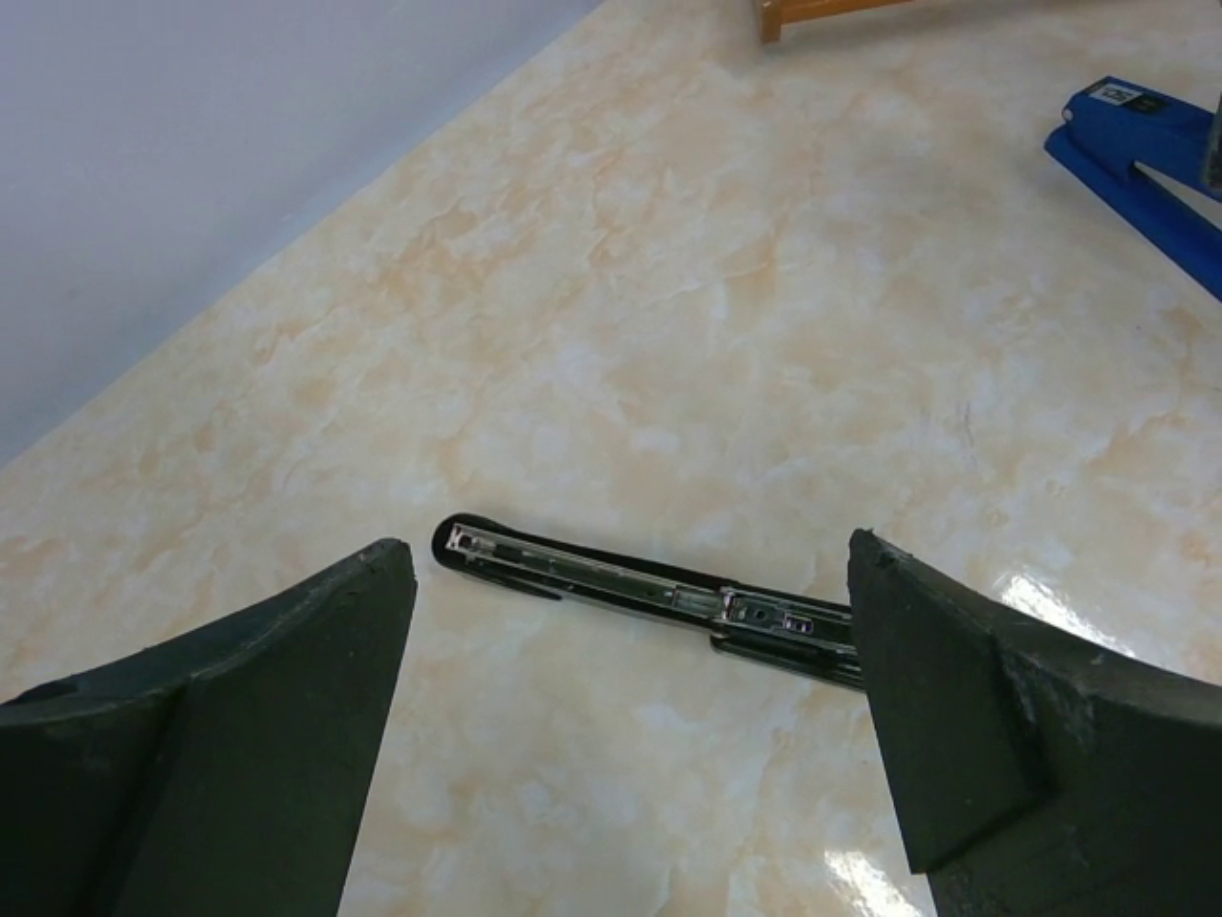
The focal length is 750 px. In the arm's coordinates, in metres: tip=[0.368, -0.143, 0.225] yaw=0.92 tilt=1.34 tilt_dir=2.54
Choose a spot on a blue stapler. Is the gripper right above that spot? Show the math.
Blue stapler: at (1121, 125)
Spot straight below the gripper: (733, 708)
Offset right in the image: about 0.211 m
Offset up in the image: about 0.259 m
Image right, in the arm's axes = (cos(yaw), sin(yaw)) = (cos(0.92), sin(0.92)) = (0.606, 0.796)
Image up, in the arm's axes = (-sin(yaw), cos(yaw)) = (-0.796, 0.606)
Move = offset right * image right + offset up * image up = 0.211 * (0.606, 0.796) + 0.259 * (-0.796, 0.606) = (-0.078, 0.325) m
New position = tip + move = (0.368, -0.143) + (-0.078, 0.325) = (0.290, 0.182) m
Distance to move = sqrt((-0.078)^2 + 0.325^2) = 0.334 m
Lined up (within 0.02 m)? 0.334 >= 0.02, so no
